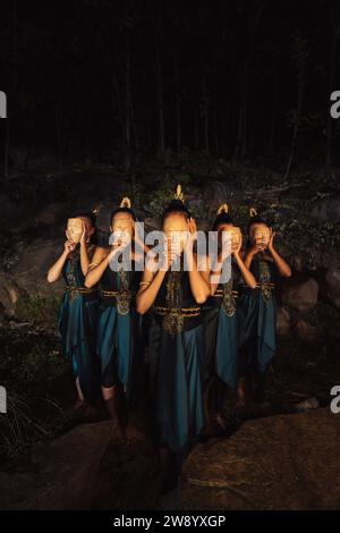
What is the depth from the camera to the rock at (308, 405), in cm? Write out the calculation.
Edges: (295, 407), (319, 402)
Actual size across the view ≈ 27.8 cm
Size in pixels = √((319 - 295)² + (407 - 402)²) = 25 px
Focal length ≈ 370 px
Distance = focal length · actual size / size in pixels = 370 · 27.8 / 25 = 411.4 cm
